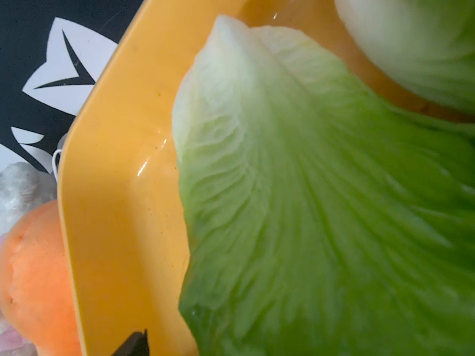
[request] To get to the orange plush, what vertical direction in the photo does the yellow tray near (117, 186) need to move in?
[reply] Down
[request] Toward which side of the photo does the yellow tray near (117, 186) have to be moved to sit in line with the gripper?
[reply] Right
[request] Relative to the orange plush, tell me if the yellow tray near (117, 186) is right or left in the image.
[reply] Right
